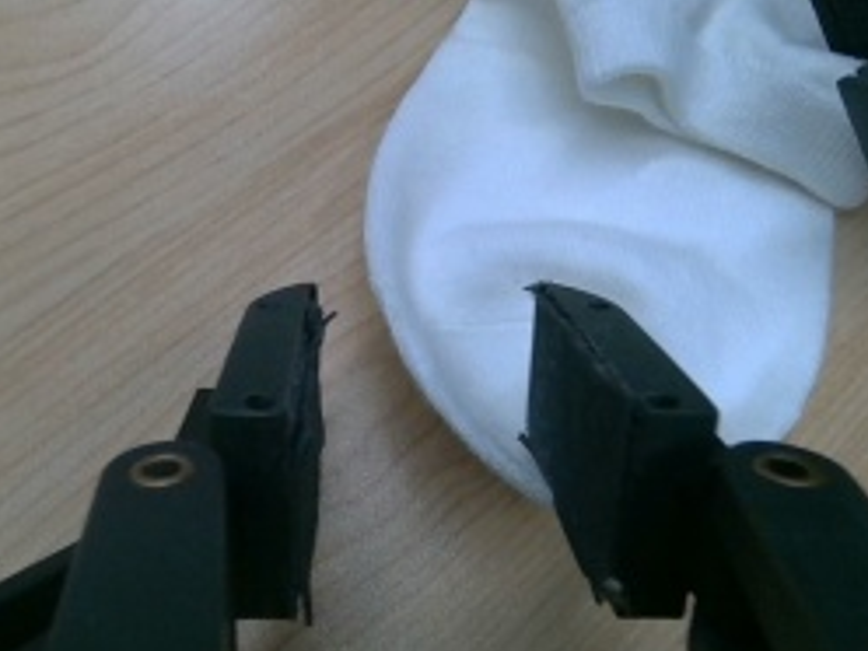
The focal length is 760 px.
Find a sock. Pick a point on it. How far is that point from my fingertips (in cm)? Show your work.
Where the fingertips would meet: pixel (411, 355), depth ≈ 11.4 cm
Sock: pixel (621, 155), depth ≈ 12.7 cm
Forward = object depth - fingertip depth = 12.7 - 11.4 = 1.3 cm
Right of the fingertips ≈ 3.6 cm
Down from the fingertips ≈ -3.3 cm
Distance = √(forward² + right² + down²) = √(1.3² + 3.6² + (-3.3)²) = 5.1 cm
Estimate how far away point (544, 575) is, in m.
0.107
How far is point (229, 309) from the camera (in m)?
0.126
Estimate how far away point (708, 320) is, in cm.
10.6
